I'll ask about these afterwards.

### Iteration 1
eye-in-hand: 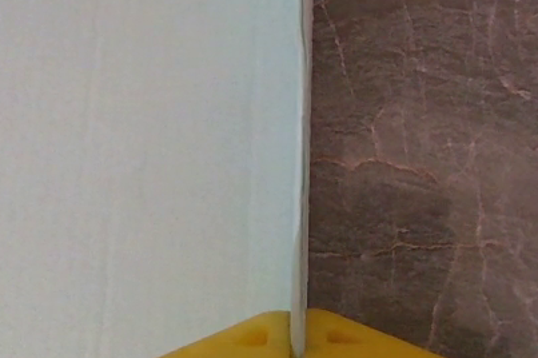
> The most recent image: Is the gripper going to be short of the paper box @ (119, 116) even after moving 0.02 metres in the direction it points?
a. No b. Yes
b

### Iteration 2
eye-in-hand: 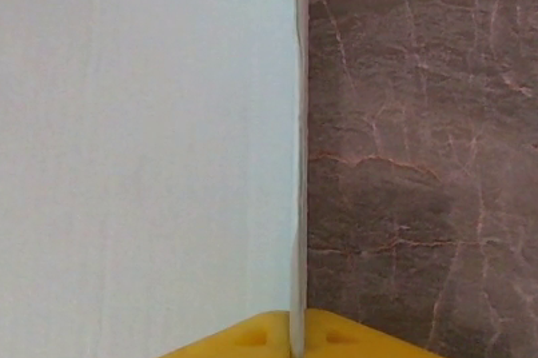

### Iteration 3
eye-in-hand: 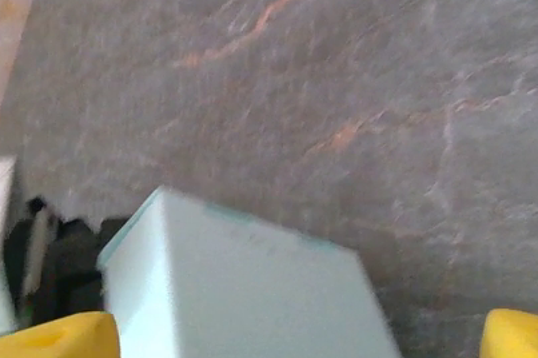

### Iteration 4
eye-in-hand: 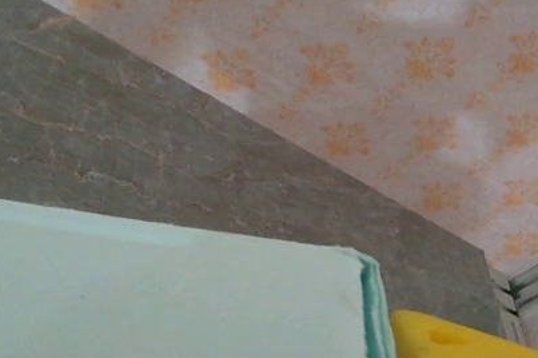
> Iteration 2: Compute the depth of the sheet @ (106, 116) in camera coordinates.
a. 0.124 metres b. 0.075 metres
a
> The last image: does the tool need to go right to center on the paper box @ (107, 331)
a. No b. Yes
a
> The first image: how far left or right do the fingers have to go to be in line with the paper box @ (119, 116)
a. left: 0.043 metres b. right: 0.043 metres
a
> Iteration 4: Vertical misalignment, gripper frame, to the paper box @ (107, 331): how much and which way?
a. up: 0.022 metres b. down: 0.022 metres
a
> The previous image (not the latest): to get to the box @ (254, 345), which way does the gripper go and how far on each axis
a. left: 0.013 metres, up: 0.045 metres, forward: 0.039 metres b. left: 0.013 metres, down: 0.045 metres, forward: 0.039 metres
b
